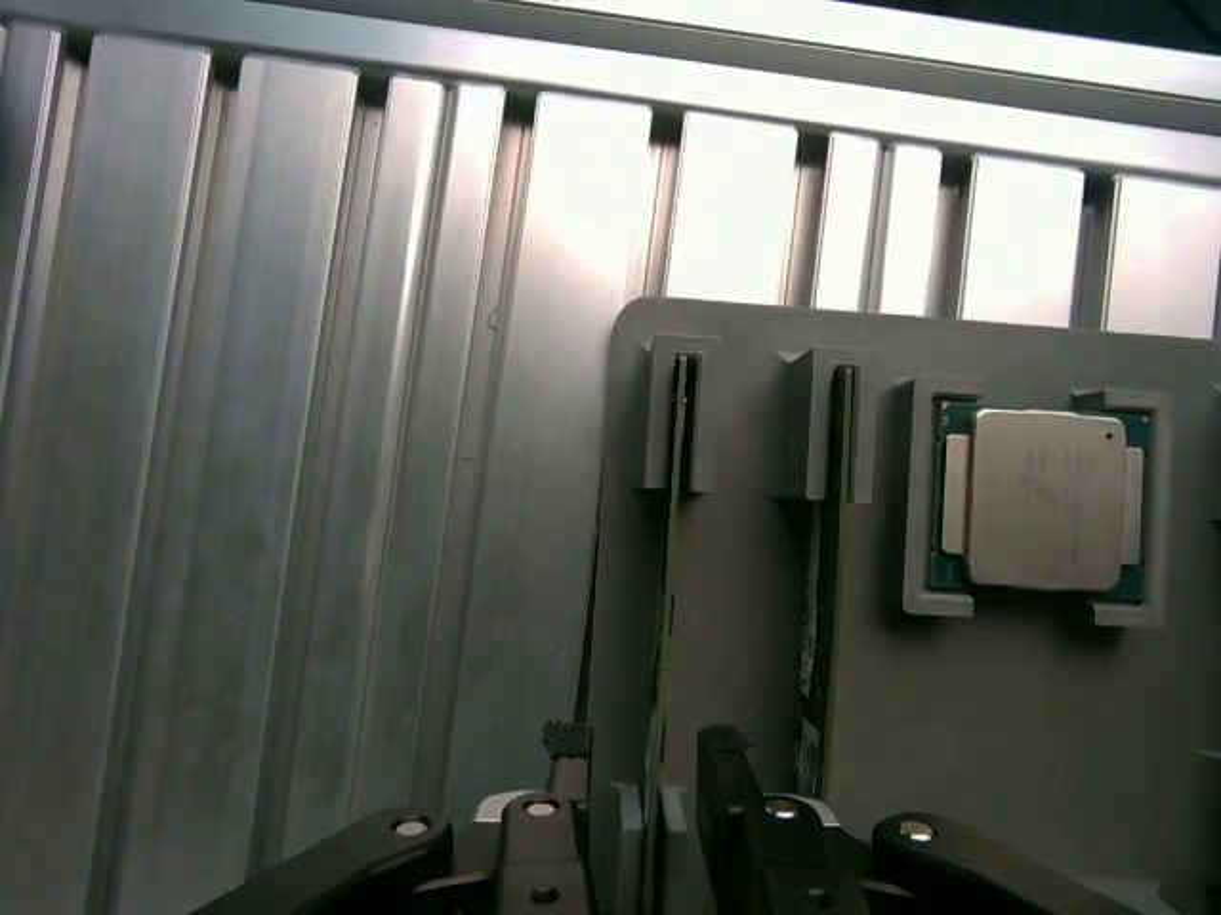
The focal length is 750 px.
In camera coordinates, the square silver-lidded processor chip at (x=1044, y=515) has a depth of 17.8 cm.
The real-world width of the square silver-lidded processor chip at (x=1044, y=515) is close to 3.7 cm.
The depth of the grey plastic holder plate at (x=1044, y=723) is 19.0 cm.
